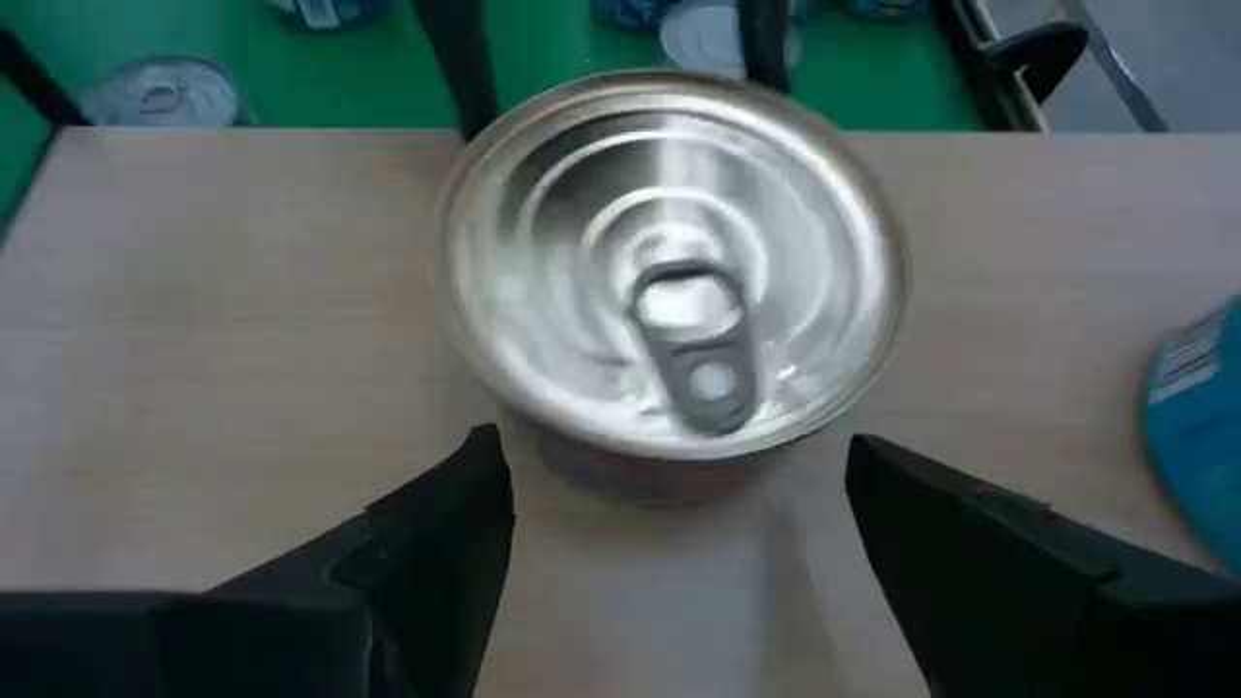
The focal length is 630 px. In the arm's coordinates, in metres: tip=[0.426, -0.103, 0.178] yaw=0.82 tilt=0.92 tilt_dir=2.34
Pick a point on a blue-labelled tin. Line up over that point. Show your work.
Blue-labelled tin: at (1195, 371)
Spot straight below the gripper: (688, 457)
Offset right in the picture ≈ 0.111 m
Offset up in the picture ≈ 0.026 m
Picture right, in the arm's axes = (cos(yaw), sin(yaw)) = (cos(0.82), sin(0.82)) = (0.682, 0.731)
Picture up, in the arm's axes = (-sin(yaw), cos(yaw)) = (-0.731, 0.682)
Move = offset right * picture right + offset up * picture up = 0.111 * (0.682, 0.731) + 0.026 * (-0.731, 0.682) = (0.057, 0.099) m
New position = tip + move = (0.426, -0.103) + (0.057, 0.099) = (0.483, -0.004) m
Distance to move = sqrt(0.057^2 + 0.099^2) = 0.114 m
Lined up before the move (within 0.02 m)? 0.114 >= 0.02, so no
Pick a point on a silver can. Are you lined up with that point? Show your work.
Silver can: at (673, 268)
Spot straight below the gripper: (688, 457)
Offset right in the picture ≈ -0.003 m
Offset up in the picture ≈ 0.028 m
Picture right, in the arm's axes = (cos(yaw), sin(yaw)) = (cos(0.82), sin(0.82)) = (0.682, 0.731)
Picture up, in the arm's axes = (-sin(yaw), cos(yaw)) = (-0.731, 0.682)
Move = offset right * picture right + offset up * picture up = -0.003 * (0.682, 0.731) + 0.028 * (-0.731, 0.682) = (-0.023, 0.017) m
New position = tip + move = (0.426, -0.103) + (-0.023, 0.017) = (0.403, -0.086) m
Distance to move = sqrt((-0.023)^2 + 0.017^2) = 0.029 m
Lined up (within 0.02 m)? 0.029 >= 0.02, so no
